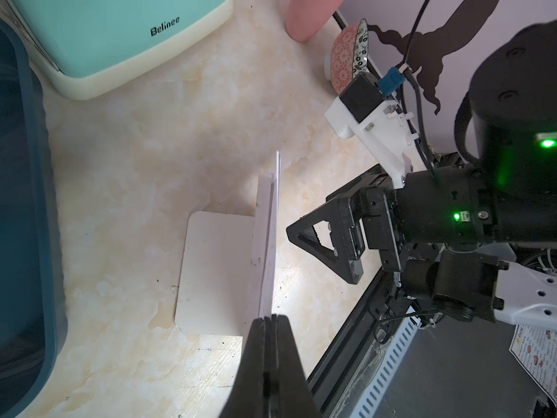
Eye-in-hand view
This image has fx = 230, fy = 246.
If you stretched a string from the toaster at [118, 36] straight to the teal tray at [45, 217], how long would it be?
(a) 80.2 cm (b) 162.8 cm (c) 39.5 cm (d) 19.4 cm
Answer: d
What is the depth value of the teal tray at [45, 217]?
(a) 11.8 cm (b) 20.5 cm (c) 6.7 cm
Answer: b
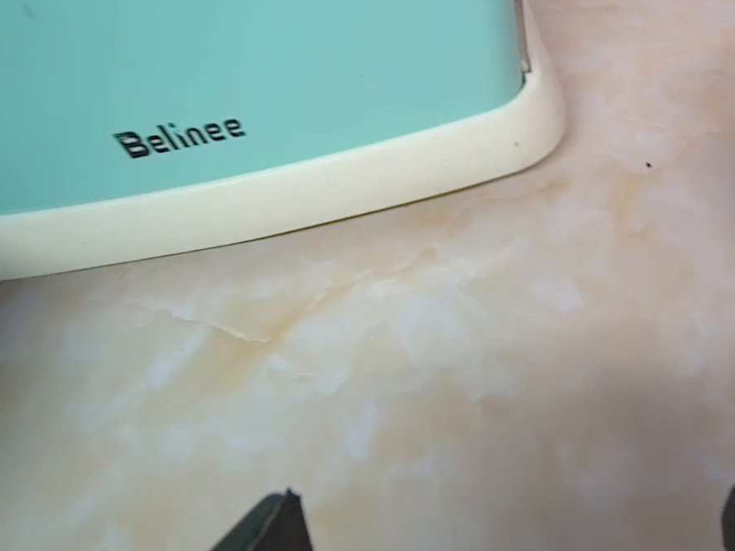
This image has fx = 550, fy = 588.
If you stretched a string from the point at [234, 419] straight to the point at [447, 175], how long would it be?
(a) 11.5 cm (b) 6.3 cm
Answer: a
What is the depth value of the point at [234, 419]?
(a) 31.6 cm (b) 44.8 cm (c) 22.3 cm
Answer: c
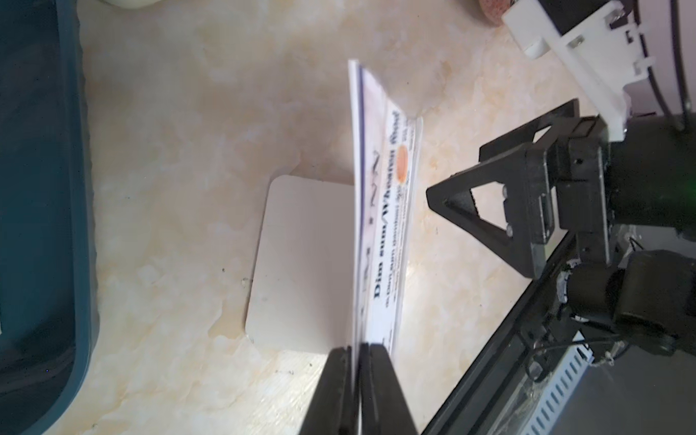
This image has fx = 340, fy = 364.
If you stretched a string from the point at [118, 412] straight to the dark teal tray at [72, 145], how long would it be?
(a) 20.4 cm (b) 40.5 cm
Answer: a
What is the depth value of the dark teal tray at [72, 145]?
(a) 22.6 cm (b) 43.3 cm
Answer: a
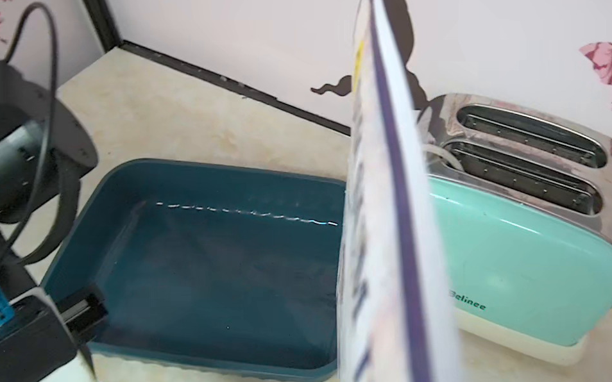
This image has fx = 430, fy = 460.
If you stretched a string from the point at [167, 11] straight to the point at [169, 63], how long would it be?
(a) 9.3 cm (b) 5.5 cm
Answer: a
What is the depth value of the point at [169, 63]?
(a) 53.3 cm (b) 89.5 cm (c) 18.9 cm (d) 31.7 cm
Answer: b
